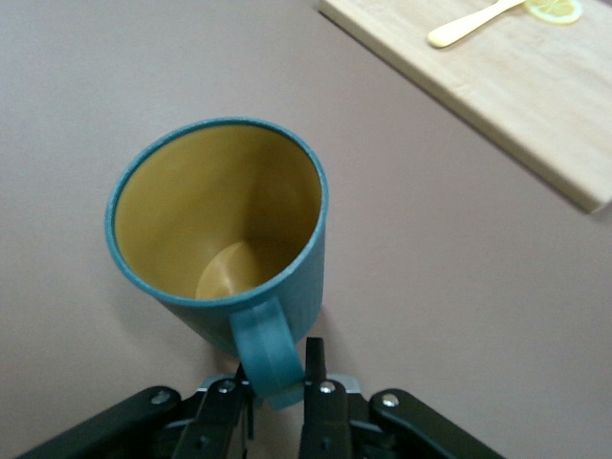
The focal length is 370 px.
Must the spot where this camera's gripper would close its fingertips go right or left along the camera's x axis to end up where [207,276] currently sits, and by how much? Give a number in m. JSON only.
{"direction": "left", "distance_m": 0.049}

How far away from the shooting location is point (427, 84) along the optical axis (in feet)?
1.10

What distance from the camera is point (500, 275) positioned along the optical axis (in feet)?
0.84

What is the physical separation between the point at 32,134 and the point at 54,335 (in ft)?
0.58

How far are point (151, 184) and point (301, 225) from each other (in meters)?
0.08

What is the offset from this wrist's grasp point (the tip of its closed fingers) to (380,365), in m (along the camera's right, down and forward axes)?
(0.054, 0.018, 0.061)

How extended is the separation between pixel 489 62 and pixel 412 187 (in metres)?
0.16

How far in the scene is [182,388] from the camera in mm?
215

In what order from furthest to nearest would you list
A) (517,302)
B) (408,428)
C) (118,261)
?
(517,302), (118,261), (408,428)

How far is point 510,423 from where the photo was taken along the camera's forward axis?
8.39 inches

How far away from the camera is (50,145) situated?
295 mm

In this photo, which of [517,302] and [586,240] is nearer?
[517,302]

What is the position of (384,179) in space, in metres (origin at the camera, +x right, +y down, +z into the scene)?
(0.060, -0.043, 0.292)

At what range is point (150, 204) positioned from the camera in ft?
0.50

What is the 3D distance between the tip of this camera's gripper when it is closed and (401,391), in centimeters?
6.5

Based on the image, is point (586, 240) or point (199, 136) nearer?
point (199, 136)

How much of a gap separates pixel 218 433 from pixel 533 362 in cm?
21.7

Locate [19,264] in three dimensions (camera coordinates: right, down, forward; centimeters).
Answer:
(-19.5, 2.1, 24.7)

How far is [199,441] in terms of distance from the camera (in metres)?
0.09

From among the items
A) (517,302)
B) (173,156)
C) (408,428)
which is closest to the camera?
(408,428)

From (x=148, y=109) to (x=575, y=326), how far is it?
1.193ft

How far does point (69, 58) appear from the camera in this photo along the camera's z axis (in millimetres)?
344

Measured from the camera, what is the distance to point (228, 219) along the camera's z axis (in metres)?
0.20

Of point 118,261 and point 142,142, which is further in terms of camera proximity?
point 142,142

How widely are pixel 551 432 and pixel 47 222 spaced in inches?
13.88

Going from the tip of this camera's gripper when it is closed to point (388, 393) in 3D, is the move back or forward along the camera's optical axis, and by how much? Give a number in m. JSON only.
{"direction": "back", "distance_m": 0.051}

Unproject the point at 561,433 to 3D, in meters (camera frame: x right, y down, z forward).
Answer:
(0.145, 0.115, 0.212)
